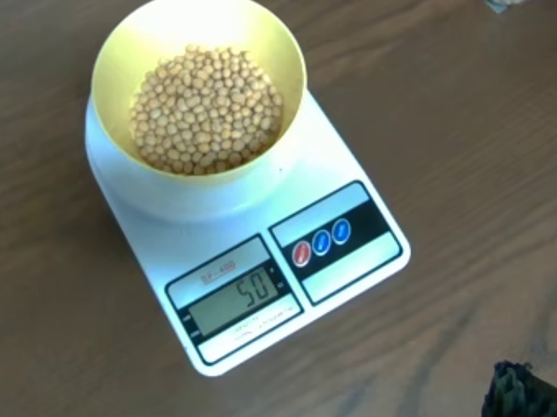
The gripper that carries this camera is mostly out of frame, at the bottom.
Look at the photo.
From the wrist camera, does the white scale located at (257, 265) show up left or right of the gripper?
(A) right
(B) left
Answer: A
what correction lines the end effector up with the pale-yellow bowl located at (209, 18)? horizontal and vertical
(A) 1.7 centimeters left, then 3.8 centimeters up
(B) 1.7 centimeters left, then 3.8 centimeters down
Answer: A
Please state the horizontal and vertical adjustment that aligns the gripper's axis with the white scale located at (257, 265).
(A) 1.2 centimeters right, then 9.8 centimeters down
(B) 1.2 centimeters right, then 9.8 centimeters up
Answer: A
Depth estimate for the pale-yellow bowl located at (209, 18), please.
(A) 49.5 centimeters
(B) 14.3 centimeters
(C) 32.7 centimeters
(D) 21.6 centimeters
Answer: C
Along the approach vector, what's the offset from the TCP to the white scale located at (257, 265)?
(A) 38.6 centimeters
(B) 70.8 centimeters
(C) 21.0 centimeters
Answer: C
